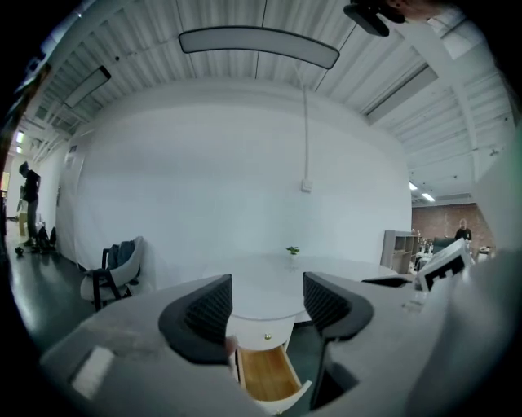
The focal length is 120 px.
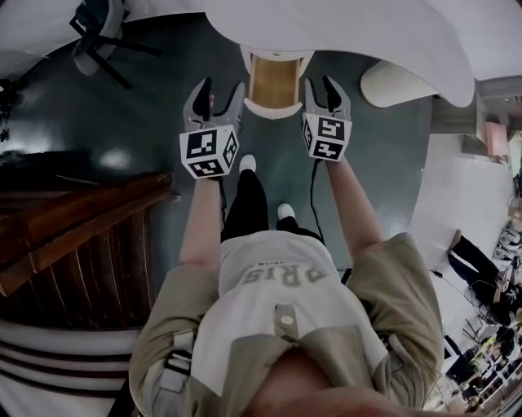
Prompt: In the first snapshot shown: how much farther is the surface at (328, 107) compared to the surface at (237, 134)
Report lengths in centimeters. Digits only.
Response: 14.2

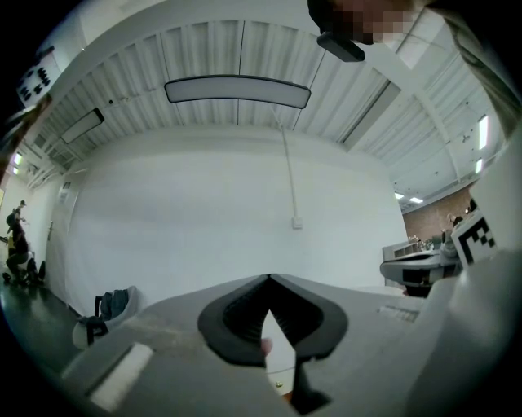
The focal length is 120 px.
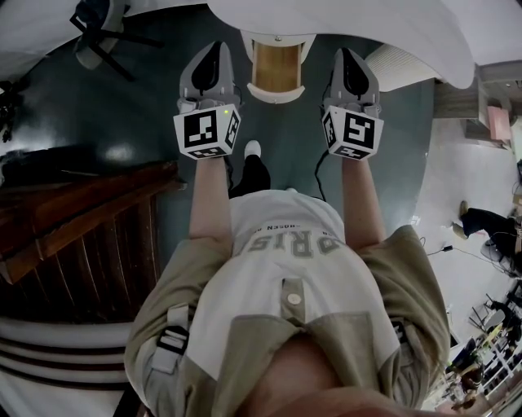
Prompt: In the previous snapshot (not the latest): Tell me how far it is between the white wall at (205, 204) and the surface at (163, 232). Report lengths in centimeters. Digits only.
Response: 39.6

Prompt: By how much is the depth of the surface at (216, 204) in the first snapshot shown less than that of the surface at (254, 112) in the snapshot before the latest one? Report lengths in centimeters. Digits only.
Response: 30.7

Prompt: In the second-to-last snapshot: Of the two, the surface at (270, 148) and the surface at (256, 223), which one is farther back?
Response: surface at (270, 148)

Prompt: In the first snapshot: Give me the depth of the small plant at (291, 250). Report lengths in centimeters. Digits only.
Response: 83.6

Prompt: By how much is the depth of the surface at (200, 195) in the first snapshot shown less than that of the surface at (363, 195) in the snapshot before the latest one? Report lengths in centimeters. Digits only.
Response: 40.6

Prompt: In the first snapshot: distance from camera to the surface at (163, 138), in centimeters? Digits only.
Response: 80.3

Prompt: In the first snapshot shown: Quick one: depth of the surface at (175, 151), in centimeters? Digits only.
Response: 81.6

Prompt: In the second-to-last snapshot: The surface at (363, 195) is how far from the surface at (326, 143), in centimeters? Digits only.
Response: 81.9

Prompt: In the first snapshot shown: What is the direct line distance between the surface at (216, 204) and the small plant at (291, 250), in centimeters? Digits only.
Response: 62.7

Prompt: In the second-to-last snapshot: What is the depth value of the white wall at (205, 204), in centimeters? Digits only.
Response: 90.5

